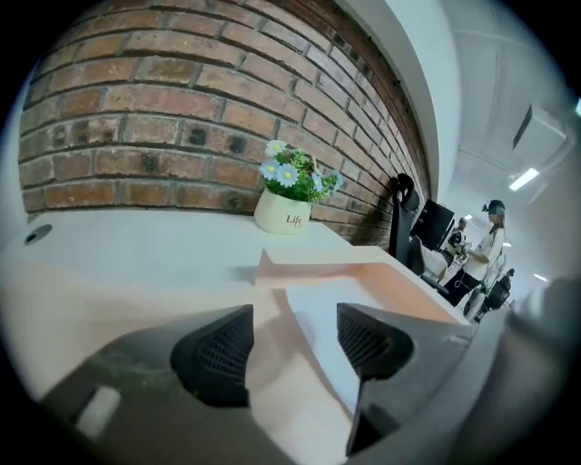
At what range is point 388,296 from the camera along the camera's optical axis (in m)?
0.17

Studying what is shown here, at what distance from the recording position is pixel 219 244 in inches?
7.57

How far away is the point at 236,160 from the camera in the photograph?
0.25 m

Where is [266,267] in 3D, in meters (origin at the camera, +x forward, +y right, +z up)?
(0.134, -0.028, -0.033)

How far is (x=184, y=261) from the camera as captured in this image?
0.14 meters

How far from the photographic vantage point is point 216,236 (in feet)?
0.68

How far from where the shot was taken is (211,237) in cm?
20.0

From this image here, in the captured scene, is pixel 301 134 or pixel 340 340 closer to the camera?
pixel 340 340

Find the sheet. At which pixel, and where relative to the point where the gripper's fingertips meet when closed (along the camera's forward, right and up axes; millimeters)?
[318,331], offset (10, 16, -44)

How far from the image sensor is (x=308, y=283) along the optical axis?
0.18 m

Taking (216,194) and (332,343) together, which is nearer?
(332,343)

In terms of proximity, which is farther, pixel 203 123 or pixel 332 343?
pixel 203 123

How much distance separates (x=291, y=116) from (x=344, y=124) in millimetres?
179

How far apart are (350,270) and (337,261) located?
0.249ft

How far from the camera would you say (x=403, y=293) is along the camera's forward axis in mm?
158

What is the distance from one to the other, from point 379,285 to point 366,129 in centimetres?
49.5

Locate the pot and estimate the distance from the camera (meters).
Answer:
[284,211], 0.260 meters

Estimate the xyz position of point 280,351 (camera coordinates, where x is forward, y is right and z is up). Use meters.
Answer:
(0.094, -0.011, -0.097)

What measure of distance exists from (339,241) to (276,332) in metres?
0.30
